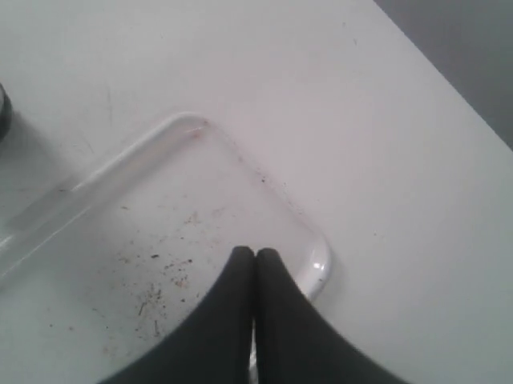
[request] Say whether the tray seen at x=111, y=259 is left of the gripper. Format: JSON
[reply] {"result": true}
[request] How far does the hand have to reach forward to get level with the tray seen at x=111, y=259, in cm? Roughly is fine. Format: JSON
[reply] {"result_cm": 15}
